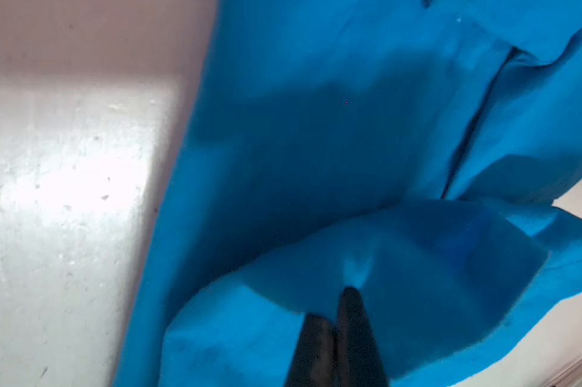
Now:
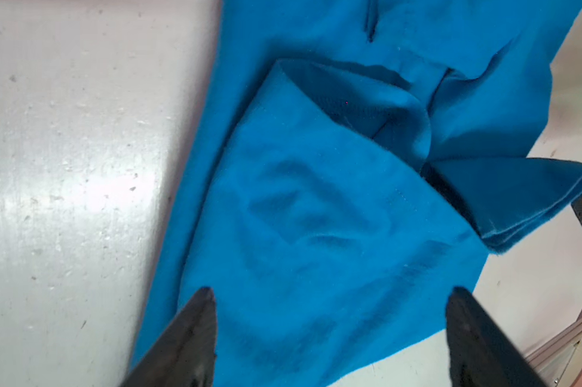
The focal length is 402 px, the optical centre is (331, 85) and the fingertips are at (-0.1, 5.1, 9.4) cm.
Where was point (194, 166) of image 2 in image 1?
[185, 168]
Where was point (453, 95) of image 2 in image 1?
[517, 85]
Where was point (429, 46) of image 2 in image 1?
[501, 17]
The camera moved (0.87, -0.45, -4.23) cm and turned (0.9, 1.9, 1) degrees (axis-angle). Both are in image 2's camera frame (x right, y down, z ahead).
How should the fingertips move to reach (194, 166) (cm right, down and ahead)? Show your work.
Same point in image 1: (185, 168)
Lens distortion: small
Corrected for the turn = (185, 168) rotated by (-0.9, -1.9, -1) degrees = (171, 178)
Shift in x = 171 - 194 = -23 px
Pixels from centre = 171 - 331 = -160 px
Depth = (focal length × move right - pixels from centre × move ahead) / shift = (402 × 0.87 - (-160) × (-4.23)) / (-23) = (349.74 - 676.8) / (-23) = -327.06 / (-23) = 14.2 cm
Right of the camera ≈ -4.8 cm
Down from the camera ≈ 2.7 cm
From the fingertips = (right, down, depth) - fingertips = (-4.8, 2.7, 14.2) - (-0.1, 5.1, 9.4) = (-4.7, -2.4, 4.8) cm
Would closing now pinch that exact spot? no
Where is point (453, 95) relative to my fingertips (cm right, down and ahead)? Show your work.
Same point in image 1: (517, 85)
Lens distortion: small
Corrected for the turn = (517, 85) rotated by (-0.9, -1.9, -1) degrees = (501, 88)
Shift in x = 501 - 453 = 48 px
Pixels from centre = 501 - 331 = 170 px
Depth = (focal length × move right - pixels from centre × move ahead) / shift = (402 × 0.87 - 170 × (-4.23)) / 48 = (349.74 - (-719.1)) / 48 = 1068.84 / 48 = 22.3 cm
Right of the camera = (x - centre x) × depth / focal length = (453 - 331) × 22.3 / 402 = 6.8 cm
Down from the camera = (y - centre y) × depth / focal length = (95 - 85) × 22.3 / 402 = 0.6 cm
From the fingertips = (right, down, depth) - fingertips = (6.8, 0.6, 22.3) - (-0.1, 5.1, 9.4) = (6.9, -4.5, 12.9) cm
Would closing now pinch that exact spot? no
